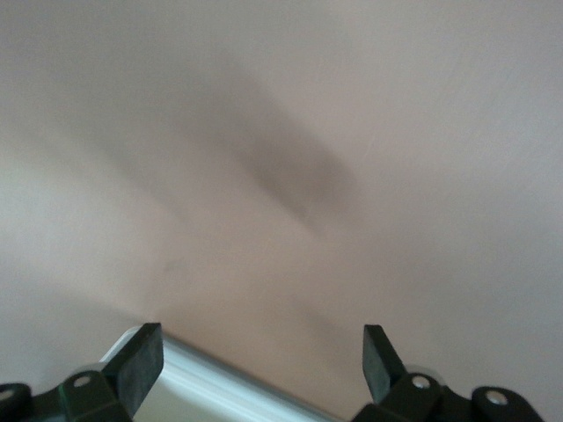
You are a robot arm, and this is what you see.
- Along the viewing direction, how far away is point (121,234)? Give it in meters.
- 0.275 meters.
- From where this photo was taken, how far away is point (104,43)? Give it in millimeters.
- 214 millimeters.
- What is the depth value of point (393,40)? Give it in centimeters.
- 17.4 centimeters.
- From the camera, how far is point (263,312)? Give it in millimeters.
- 270 millimeters.
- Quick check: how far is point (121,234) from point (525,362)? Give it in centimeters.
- 31.1 centimeters.
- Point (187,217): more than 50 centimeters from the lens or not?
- No.
